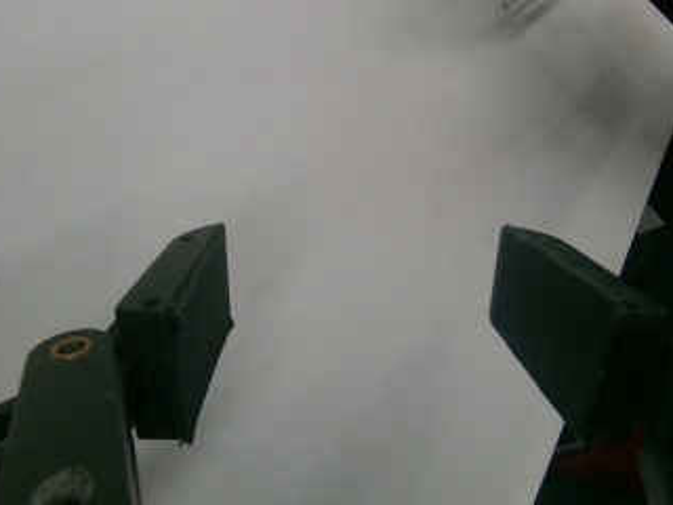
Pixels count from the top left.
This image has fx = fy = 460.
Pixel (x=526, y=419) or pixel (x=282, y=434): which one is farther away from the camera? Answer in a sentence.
That's pixel (x=526, y=419).
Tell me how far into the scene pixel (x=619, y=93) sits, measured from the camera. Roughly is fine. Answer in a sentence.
It's roughly 36 centimetres from the lens.
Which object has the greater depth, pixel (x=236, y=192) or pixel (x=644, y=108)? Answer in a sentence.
Pixel (x=644, y=108) sits farther back.
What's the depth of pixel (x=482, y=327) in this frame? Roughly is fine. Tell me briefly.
Maybe 20 centimetres.
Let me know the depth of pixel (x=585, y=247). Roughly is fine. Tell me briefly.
Maybe 26 centimetres.
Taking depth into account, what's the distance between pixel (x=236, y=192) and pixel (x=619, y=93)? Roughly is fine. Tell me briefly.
33 centimetres or so.
